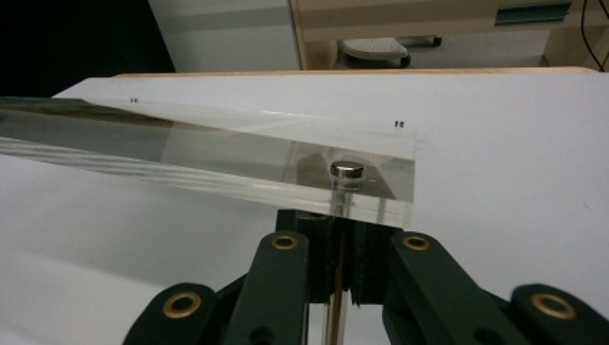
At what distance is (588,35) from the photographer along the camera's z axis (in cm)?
107.8

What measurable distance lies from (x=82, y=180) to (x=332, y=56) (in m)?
1.720

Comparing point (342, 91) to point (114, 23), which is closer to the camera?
point (342, 91)

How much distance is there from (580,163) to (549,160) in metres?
0.020

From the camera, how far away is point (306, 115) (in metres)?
0.348

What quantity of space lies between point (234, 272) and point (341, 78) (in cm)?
29.2

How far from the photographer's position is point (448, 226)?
208 millimetres

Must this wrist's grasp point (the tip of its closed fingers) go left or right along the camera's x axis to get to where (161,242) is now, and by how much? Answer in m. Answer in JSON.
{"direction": "left", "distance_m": 0.118}

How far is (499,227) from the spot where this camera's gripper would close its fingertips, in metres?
0.150

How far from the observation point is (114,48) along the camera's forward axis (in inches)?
48.56

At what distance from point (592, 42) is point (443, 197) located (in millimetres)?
1330

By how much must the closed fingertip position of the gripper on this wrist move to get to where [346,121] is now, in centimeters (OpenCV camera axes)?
(3.6, -5.9, 21.4)

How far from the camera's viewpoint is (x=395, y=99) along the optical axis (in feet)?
1.131

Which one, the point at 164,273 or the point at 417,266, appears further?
the point at 164,273

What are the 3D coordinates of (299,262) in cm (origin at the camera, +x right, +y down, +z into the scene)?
(-0.1, 1.9, 6.6)

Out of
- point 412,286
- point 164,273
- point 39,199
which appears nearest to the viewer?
point 412,286

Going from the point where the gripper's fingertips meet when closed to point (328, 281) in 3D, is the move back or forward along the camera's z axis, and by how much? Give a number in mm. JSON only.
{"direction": "back", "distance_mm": 30}

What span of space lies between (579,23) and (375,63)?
0.908 meters

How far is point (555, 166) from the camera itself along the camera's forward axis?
0.766ft

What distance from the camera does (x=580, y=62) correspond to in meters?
1.173

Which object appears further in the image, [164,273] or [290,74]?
[290,74]

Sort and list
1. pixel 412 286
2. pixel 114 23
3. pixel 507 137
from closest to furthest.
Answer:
pixel 412 286 < pixel 507 137 < pixel 114 23

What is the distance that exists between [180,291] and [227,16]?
1519mm

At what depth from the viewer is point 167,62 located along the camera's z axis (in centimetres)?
151.1

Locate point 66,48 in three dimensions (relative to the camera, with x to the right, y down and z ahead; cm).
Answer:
(-82.6, -43.2, 107.9)

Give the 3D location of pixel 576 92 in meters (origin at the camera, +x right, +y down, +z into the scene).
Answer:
(0.264, -0.077, 0.301)

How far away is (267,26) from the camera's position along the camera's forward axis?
4.506 feet
